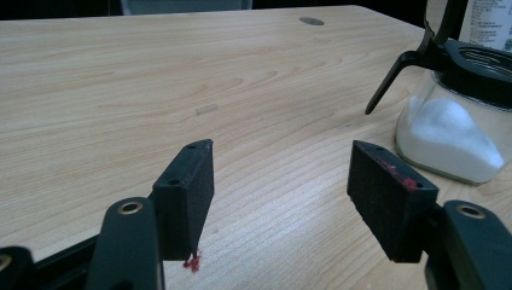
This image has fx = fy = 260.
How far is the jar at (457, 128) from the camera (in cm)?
19.9
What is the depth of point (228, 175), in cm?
17.9
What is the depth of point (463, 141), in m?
0.186
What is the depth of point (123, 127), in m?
0.201
